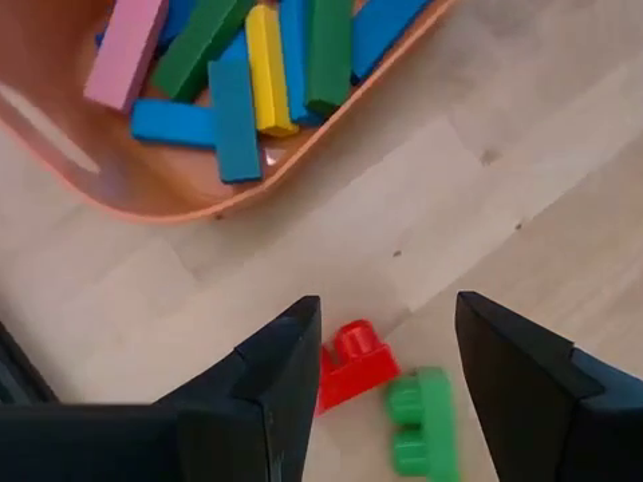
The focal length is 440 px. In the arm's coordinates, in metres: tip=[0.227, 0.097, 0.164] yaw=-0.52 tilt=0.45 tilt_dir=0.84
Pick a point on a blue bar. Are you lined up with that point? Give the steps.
Blue bar: at (237, 153)
Going straight down, the gripper lands at: (333, 300)
Offset right in the image ≈ -0.058 m
Offset up in the image ≈ 0.085 m
Image right, in the arm's axes = (cos(yaw), sin(yaw)) = (cos(-0.52), sin(-0.52)) = (0.868, -0.497)
Image up, in the arm's axes = (-sin(yaw), cos(yaw)) = (0.497, 0.868)
Move = offset right * image right + offset up * image up = -0.058 * (0.868, -0.497) + 0.085 * (0.497, 0.868) = (-0.008, 0.103) m
New position = tip + move = (0.227, 0.097) + (-0.008, 0.103) = (0.219, 0.200) m
Length of the move = sqrt((-0.008)^2 + 0.103^2) = 0.103 m
Lined up (within 0.02 m)? 0.103 >= 0.02, so no
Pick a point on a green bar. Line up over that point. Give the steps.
Green bar: at (216, 20)
Going straight down, the gripper lands at: (333, 300)
Offset right in the image ≈ -0.071 m
Offset up in the image ≈ 0.163 m
Image right, in the arm's axes = (cos(yaw), sin(yaw)) = (cos(-0.52), sin(-0.52)) = (0.868, -0.497)
Image up, in the arm's axes = (-sin(yaw), cos(yaw)) = (0.497, 0.868)
Move = offset right * image right + offset up * image up = -0.071 * (0.868, -0.497) + 0.163 * (0.497, 0.868) = (0.019, 0.177) m
New position = tip + move = (0.227, 0.097) + (0.019, 0.177) = (0.246, 0.274) m
Length of the move = sqrt(0.019^2 + 0.177^2) = 0.178 m
Already lined up (within 0.02 m)? 0.178 >= 0.02, so no
